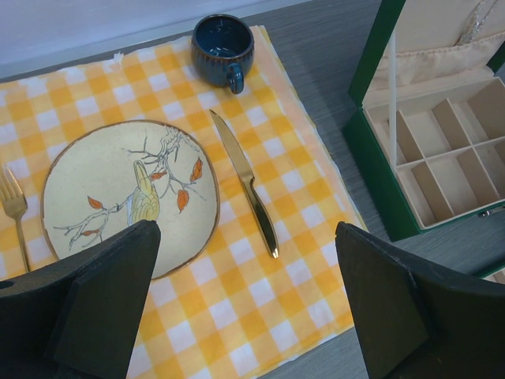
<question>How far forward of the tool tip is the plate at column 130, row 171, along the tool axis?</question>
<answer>Approximately 0.178 metres.</answer>
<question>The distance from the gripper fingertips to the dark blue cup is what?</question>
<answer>Approximately 0.365 metres.</answer>
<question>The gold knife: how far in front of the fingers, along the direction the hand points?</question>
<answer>Approximately 0.200 metres.</answer>
